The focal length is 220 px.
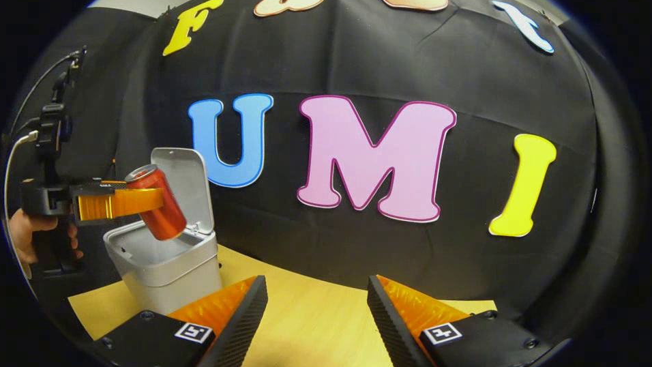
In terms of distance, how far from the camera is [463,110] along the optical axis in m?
0.38

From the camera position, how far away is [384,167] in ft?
1.54

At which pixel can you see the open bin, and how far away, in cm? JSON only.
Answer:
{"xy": [164, 265], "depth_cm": 26.0}

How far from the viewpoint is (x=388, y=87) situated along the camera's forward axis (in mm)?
421

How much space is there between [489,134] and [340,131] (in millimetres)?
345

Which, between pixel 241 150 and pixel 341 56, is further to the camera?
pixel 241 150

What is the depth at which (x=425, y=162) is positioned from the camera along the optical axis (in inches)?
17.05

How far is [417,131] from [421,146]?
3.6cm

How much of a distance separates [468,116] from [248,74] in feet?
1.91

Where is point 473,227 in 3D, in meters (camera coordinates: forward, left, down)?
(0.426, -0.357, 0.117)

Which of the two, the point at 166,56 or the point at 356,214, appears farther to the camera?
the point at 166,56

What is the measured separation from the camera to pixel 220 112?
1.907 ft

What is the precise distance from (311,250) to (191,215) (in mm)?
360

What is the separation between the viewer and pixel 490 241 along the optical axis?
0.41 meters

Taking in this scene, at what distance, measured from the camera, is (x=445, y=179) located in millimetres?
427

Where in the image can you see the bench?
[312,353]

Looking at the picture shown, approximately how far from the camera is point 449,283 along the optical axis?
488 millimetres

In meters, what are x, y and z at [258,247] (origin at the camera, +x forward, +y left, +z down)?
(0.693, 0.230, 0.252)

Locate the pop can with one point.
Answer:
[168, 220]

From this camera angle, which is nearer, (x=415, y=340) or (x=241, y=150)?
(x=415, y=340)
